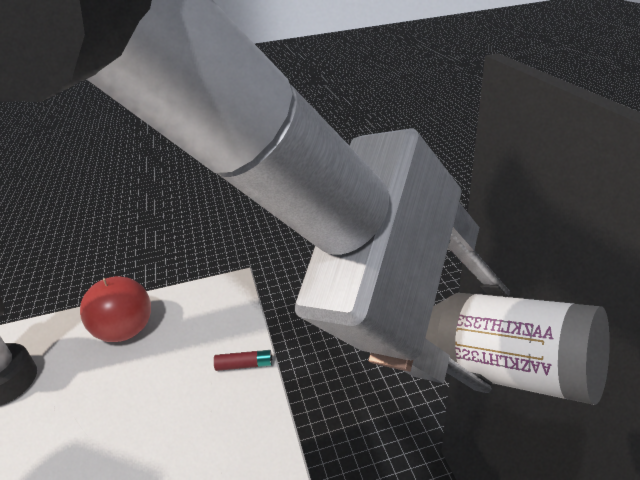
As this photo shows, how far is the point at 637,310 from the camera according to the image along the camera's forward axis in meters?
0.507

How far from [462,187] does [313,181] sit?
7.014 feet

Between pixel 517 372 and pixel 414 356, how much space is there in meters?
0.112

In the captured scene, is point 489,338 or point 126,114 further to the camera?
point 126,114

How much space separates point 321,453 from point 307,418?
10.7cm

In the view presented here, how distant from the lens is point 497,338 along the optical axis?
1.033ft

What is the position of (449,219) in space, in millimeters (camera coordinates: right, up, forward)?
(66, 10, 253)

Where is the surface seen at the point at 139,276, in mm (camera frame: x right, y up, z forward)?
(-671, -136, 1853)

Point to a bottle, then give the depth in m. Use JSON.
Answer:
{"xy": [526, 343], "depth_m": 0.303}

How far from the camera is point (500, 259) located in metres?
0.741

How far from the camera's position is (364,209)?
19.8 centimetres

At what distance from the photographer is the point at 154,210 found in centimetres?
224.9

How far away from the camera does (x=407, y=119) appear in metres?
2.896

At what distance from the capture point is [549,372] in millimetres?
295

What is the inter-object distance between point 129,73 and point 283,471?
1.398ft

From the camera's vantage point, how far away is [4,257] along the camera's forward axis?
202.7 centimetres

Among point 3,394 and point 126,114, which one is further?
point 126,114

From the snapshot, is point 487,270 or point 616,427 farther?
point 616,427
